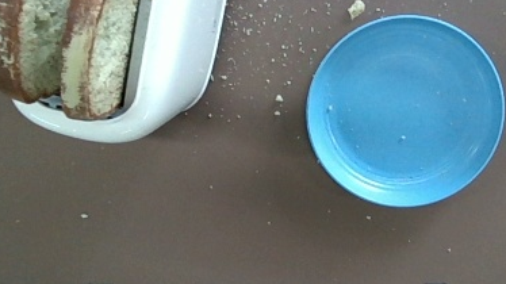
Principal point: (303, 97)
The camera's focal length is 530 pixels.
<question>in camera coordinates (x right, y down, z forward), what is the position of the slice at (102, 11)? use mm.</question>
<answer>[-123, -53, 320]</answer>
